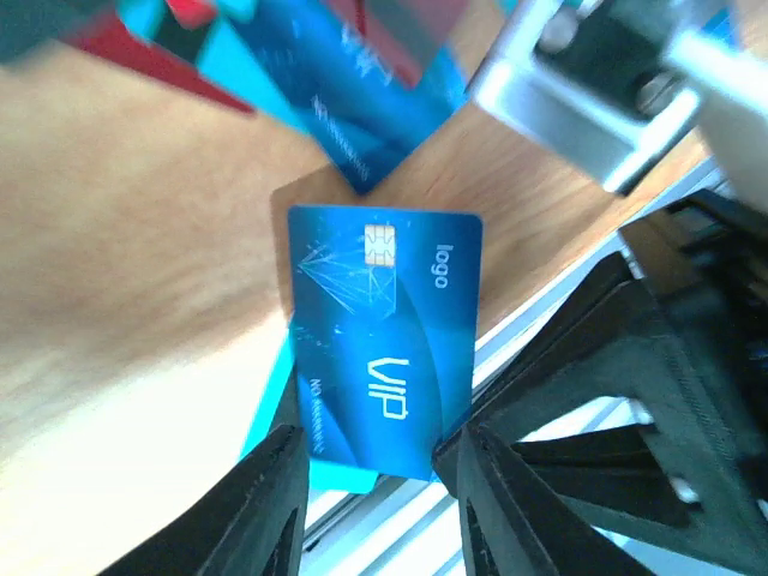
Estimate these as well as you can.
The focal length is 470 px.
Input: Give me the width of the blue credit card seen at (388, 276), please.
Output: 2.1 inches.
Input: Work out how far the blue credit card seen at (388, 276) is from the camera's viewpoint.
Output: 5.0 inches.
